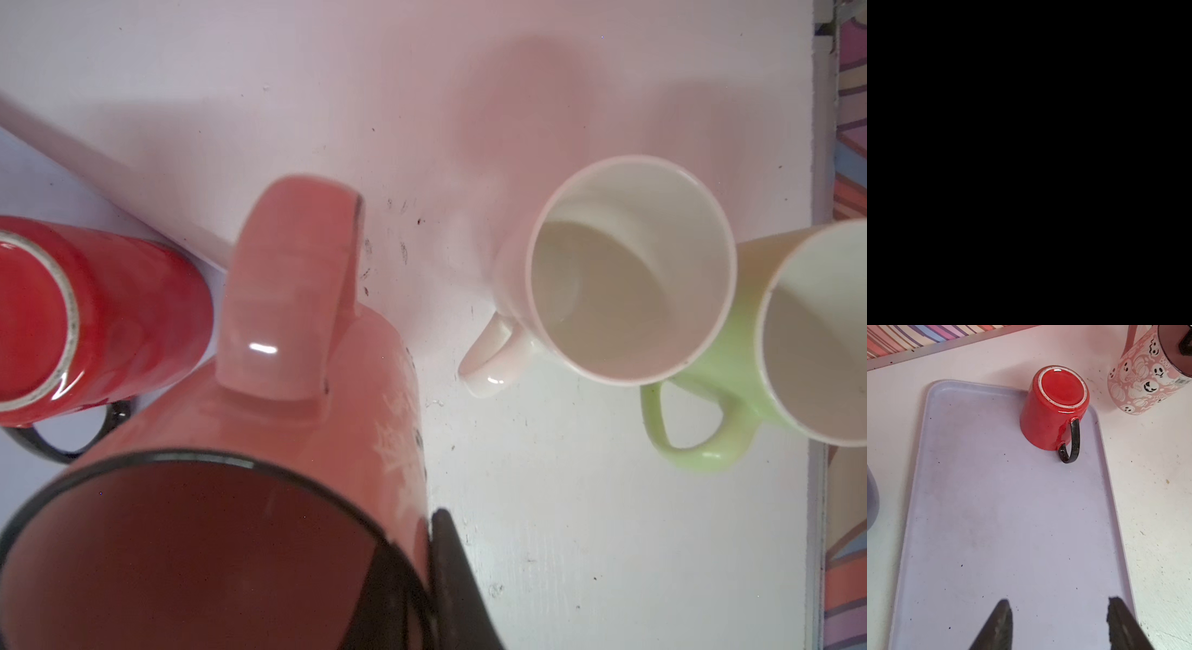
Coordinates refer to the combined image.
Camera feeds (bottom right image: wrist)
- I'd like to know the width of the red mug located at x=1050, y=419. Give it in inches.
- about 3.2 inches
